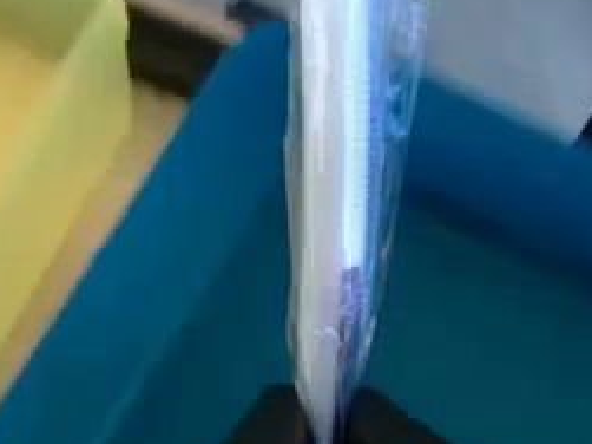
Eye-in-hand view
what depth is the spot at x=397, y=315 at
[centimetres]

Approx. 24.9 cm.

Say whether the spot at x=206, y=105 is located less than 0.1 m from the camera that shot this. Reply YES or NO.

NO.

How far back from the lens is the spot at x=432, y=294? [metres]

Approx. 0.251 m.

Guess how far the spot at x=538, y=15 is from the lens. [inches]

Approx. 51.4 in.

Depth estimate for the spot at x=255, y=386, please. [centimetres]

Approx. 24.1 cm.

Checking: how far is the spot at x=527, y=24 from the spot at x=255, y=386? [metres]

Approx. 1.185 m.

